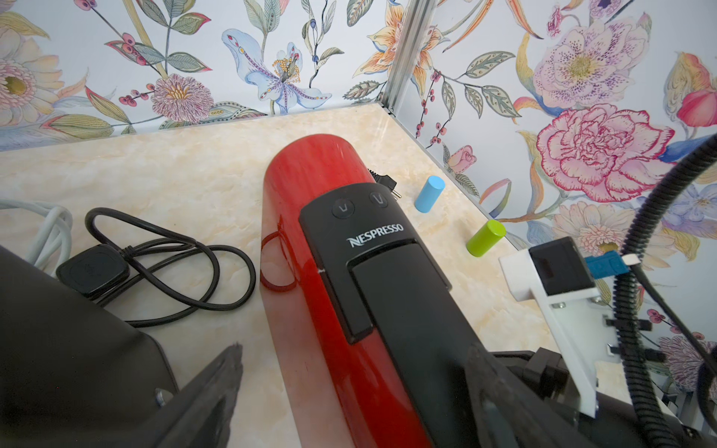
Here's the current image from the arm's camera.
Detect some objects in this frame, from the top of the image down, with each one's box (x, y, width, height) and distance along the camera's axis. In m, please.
1. blue cylinder: [415, 175, 30, 38]; 0.399 m
2. black cable: [85, 208, 171, 119]; 0.294 m
3. green cylinder: [466, 220, 40, 37]; 0.372 m
4. black power plug: [56, 244, 74, 54]; 0.240 m

